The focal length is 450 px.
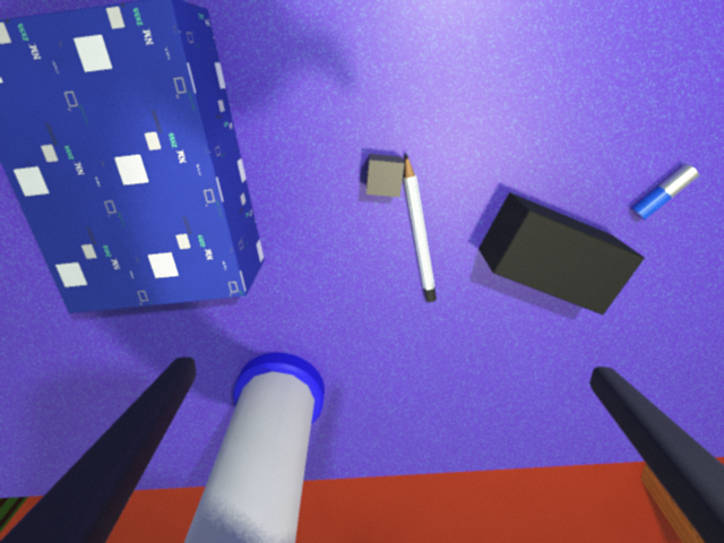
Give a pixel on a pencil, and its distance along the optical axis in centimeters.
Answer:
[419,231], 37.7 centimeters

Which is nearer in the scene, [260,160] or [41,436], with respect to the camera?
[260,160]

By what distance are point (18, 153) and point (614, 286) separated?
0.437 meters

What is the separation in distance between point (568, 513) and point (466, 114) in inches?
75.20

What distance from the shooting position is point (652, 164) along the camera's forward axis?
361 mm

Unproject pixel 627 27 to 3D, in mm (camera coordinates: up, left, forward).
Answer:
(175, -190, 320)

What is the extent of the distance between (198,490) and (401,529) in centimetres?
81.6

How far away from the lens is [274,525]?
289 millimetres

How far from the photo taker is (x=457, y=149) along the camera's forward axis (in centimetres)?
35.7

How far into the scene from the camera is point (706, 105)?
1.121 feet

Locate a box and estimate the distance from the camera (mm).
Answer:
[127,155], 293 mm

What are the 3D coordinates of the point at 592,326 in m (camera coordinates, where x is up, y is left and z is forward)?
(-0.052, -0.219, 0.426)

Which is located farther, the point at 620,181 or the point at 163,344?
the point at 163,344

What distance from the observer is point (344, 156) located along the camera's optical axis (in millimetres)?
360

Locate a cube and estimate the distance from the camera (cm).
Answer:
[385, 175], 34.0 cm

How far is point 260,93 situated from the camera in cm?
34.1

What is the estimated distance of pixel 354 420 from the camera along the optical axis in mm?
478

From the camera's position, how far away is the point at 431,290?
15.73 inches

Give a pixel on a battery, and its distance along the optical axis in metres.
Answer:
[665,191], 0.357 metres

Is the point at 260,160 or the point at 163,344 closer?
the point at 260,160

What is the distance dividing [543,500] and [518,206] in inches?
69.42
